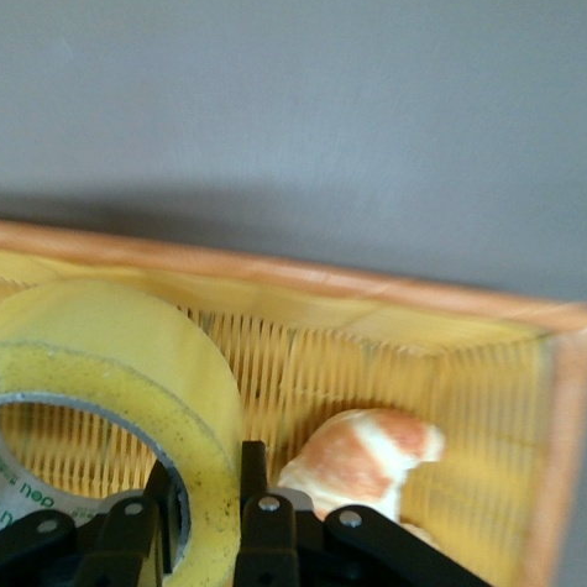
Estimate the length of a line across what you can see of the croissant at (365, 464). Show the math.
Physical size ~ 4.9 cm
Opposite edges: (315, 430), (402, 489)
Size in pixels = sqrt((402 - 315)**2 + (489 - 430)**2) = 105 px
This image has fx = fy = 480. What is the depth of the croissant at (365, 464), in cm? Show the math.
Distance = focal length * physical size / size in pixels = 480 * 4.9 / 105 = 22.4 cm
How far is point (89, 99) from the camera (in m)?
0.229
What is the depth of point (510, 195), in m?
0.241
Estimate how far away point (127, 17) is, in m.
0.224
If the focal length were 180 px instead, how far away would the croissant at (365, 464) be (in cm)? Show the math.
Distance = focal length * physical size / size in pixels = 180 * 4.9 / 105 = 8.4 cm
